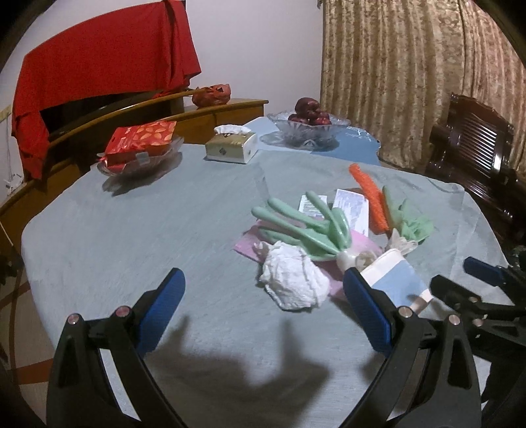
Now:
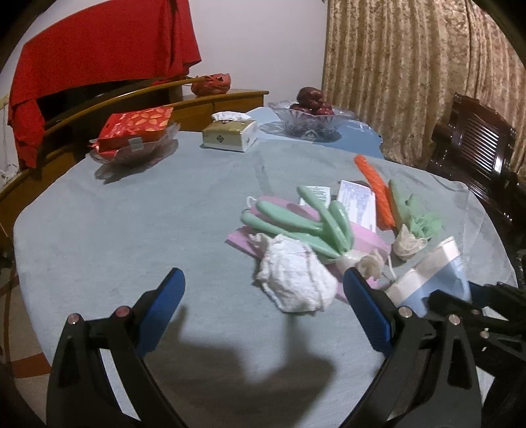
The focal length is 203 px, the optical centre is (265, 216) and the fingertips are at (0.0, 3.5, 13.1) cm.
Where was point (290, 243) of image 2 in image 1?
[288, 248]
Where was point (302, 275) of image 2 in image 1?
[298, 275]
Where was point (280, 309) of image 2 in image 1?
[280, 307]
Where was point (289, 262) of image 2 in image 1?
[286, 264]
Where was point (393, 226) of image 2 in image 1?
[387, 229]
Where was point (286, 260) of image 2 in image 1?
[283, 263]
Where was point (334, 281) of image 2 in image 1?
[327, 280]
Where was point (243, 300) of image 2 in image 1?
[246, 301]
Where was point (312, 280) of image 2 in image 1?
[307, 280]
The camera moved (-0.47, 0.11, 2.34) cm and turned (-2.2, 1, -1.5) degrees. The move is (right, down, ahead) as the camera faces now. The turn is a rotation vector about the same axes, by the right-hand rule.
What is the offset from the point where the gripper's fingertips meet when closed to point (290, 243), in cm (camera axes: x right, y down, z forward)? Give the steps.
Match in image 1: (288, 248)
Lens distortion: small
Corrected for the turn = (288, 248) rotated by (2.2, -1, 1.5) degrees = (284, 241)
Parallax in x = 284 − 290 = -6 px, too small to triangulate
Depth by eye ≈ 18.6 cm
Right of the camera = (x − centre x) × depth / focal length = (290 − 265) × 18.6 / 203 = 2.3 cm
Down from the camera = (y − centre y) × depth / focal length = (243 − 216) × 18.6 / 203 = 2.5 cm
Offset = (right, down, depth) − fingertips = (2.3, 2.5, 18.6) − (0.0, 3.5, 13.1) = (2.3, -1.0, 5.5) cm
Would closing now pinch that exact spot? no
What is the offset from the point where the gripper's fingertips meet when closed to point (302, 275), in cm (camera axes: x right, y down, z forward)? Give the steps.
Match in image 1: (298, 275)
Lens distortion: small
Corrected for the turn = (298, 275) rotated by (2.2, -1, 1.5) degrees = (293, 267)
Parallax in x = 293 − 302 = -9 px, too small to triangulate
Depth by eye ≈ 16.4 cm
Right of the camera ≈ 3.1 cm
Down from the camera ≈ 5.0 cm
Offset = (right, down, depth) − fingertips = (3.1, 5.0, 16.4) − (0.0, 3.5, 13.1) = (3.1, 1.5, 3.3) cm
Would closing now pinch that exact spot? no
